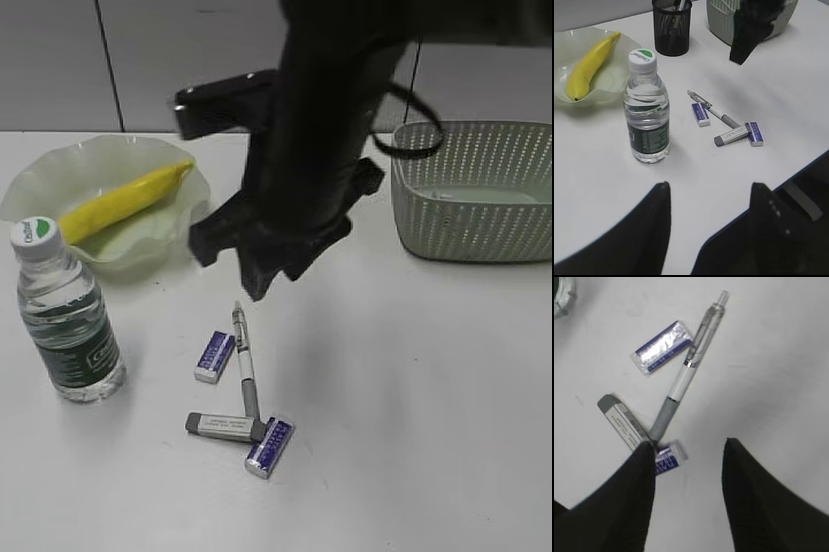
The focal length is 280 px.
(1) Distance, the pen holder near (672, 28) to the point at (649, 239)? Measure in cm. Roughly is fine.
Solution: 55 cm
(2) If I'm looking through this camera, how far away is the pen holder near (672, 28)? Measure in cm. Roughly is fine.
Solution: 57 cm
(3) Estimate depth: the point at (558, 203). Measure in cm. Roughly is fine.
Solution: 38 cm
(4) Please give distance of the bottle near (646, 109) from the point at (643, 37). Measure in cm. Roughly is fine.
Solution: 37 cm
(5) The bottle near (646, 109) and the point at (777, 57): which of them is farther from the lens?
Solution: The point at (777, 57)
